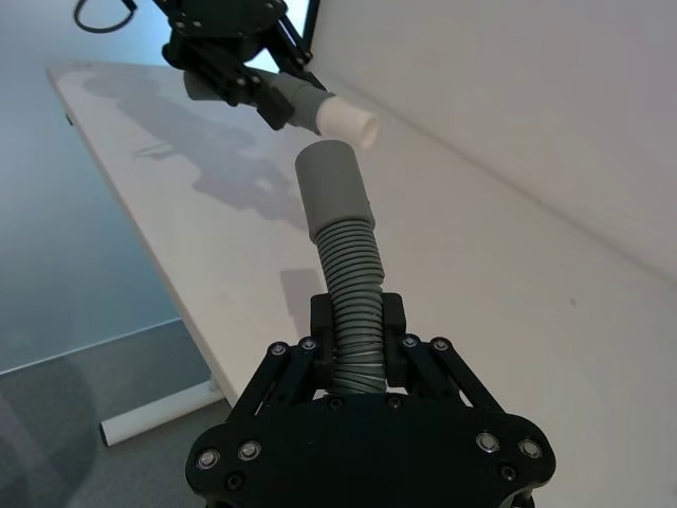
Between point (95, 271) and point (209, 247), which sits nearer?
point (209, 247)

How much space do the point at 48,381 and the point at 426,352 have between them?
5.024 ft

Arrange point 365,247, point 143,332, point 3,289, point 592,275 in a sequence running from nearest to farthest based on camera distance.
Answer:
point 365,247 < point 592,275 < point 3,289 < point 143,332

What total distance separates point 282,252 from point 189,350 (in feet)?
4.09

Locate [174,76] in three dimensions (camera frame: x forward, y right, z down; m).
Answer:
(0.661, -0.267, -0.283)

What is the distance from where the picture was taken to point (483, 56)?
651 millimetres

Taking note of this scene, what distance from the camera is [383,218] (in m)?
0.47

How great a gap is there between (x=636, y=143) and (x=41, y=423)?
5.071ft

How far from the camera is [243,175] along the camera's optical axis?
0.46 meters

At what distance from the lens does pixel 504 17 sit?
1.995 ft

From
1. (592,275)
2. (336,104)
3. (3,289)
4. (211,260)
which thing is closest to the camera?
(336,104)

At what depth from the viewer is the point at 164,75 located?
657 mm

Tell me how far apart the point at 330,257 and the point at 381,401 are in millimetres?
69

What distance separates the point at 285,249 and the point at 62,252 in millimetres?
972

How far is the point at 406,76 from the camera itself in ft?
2.61

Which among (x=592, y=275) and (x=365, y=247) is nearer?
(x=365, y=247)

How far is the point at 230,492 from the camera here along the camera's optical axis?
0.308ft

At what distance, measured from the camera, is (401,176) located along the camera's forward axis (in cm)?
56.2

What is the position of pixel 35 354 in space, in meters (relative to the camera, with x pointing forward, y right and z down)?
(1.281, -0.951, 0.314)

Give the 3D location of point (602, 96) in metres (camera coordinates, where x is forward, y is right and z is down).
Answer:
(0.521, 0.332, -0.199)

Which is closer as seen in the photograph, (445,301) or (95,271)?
(445,301)

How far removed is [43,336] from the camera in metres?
1.25

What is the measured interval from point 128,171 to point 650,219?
606mm
